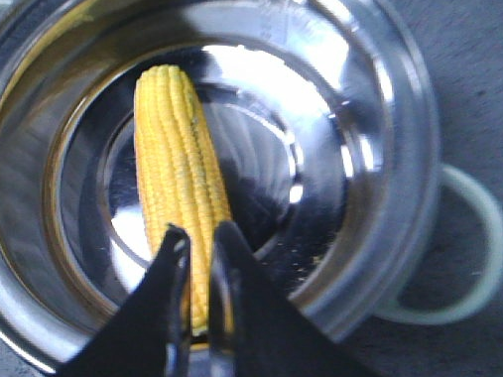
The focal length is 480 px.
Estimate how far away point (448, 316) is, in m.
0.205
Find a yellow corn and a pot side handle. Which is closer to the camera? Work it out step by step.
Yellow corn: pixel (176, 172), depth: about 26.6 cm
Pot side handle: pixel (468, 250), depth: about 32.0 cm
Depths: 26.6 < 32.0
Closer to the camera: yellow corn
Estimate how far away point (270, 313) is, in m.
0.078
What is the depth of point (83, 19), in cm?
30.4
